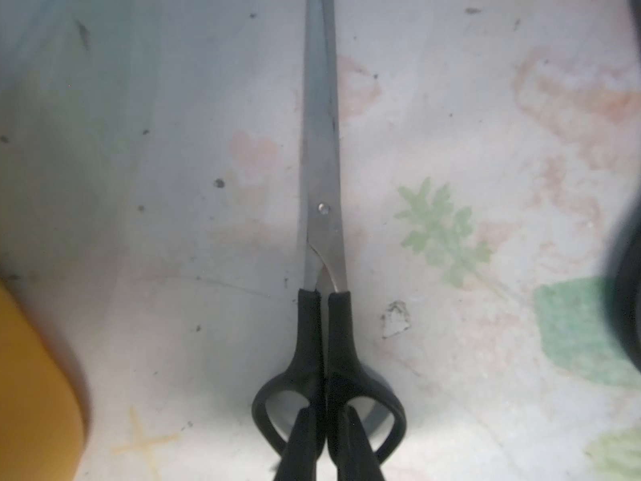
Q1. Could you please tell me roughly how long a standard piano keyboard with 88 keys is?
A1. A standard 88-key piano keyboard is roughly 1.2 metres long.

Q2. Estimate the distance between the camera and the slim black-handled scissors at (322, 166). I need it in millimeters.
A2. 86mm.

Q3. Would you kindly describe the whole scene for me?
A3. A pair of black-handled scissors lies on a pale, worn surface printed with faded leaves and coloured shapes. A rounded orange-yellow object is partly visible at the lower left, and a dark curved object is at the right edge. The dark tips of a gripper reach in from the bottom.

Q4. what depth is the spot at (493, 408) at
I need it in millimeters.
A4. 88mm.

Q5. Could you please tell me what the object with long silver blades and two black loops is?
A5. It is a pair of scissors.

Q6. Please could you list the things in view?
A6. Scissors, patterned surface, orange-yellow object, dark curved object, gripper tips

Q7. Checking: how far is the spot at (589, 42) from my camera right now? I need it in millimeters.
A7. 73mm.

